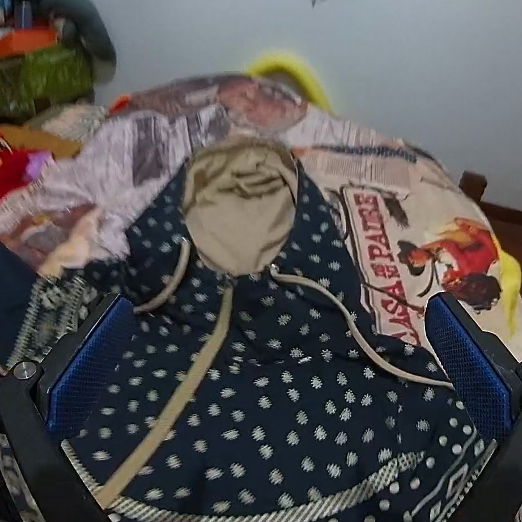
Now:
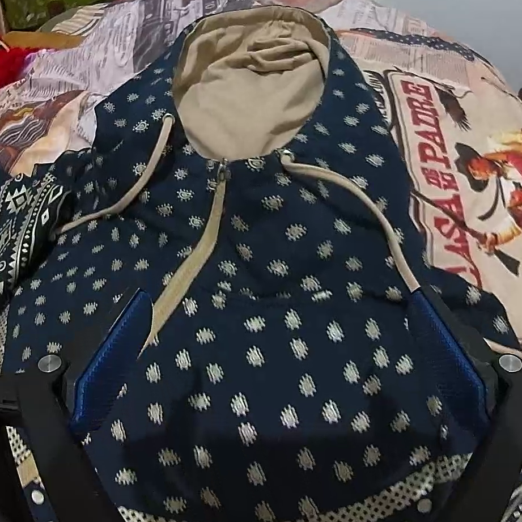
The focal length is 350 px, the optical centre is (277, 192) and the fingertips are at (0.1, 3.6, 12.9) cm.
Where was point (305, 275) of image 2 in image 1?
[292, 347]
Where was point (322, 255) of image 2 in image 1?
[303, 333]
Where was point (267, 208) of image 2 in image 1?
[263, 305]
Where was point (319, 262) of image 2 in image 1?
[301, 338]
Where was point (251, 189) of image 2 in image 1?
[252, 292]
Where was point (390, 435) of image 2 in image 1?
[363, 444]
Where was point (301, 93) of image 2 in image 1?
[278, 217]
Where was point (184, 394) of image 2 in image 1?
[218, 431]
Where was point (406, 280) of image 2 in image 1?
[361, 345]
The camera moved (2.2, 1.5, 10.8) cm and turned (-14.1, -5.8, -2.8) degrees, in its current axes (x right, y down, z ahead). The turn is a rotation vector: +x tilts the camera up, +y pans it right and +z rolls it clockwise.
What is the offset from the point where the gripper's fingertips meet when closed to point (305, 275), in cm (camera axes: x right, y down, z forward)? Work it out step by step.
Match in image 1: (292, 347)
Lens distortion: too large to triangulate
Estimated depth ≈ 21.2 cm
Right of the camera = (x - centre x) × depth / focal length = (305 - 277) × 21.2 / 350 = 1.7 cm
Down from the camera = (y - centre y) × depth / focal length = (275 - 192) × 21.2 / 350 = 5.0 cm
Offset = (right, down, depth) - fingertips = (1.7, 5.0, 21.2) - (0.1, 3.6, 12.9) = (1.6, 1.4, 8.3) cm
Between the fingers? no
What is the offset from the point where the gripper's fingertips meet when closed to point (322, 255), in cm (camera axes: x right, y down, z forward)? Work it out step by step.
Match in image 1: (303, 333)
Lens distortion: too large to triangulate
Estimated depth ≈ 21.4 cm
Right of the camera = (x - centre x) × depth / focal length = (322 - 277) × 21.4 / 350 = 2.8 cm
Down from the camera = (y - centre y) × depth / focal length = (255 - 192) × 21.4 / 350 = 3.9 cm
Offset = (right, down, depth) - fingertips = (2.8, 3.9, 21.4) - (0.1, 3.6, 12.9) = (2.7, 0.3, 8.5) cm
Between the fingers? no
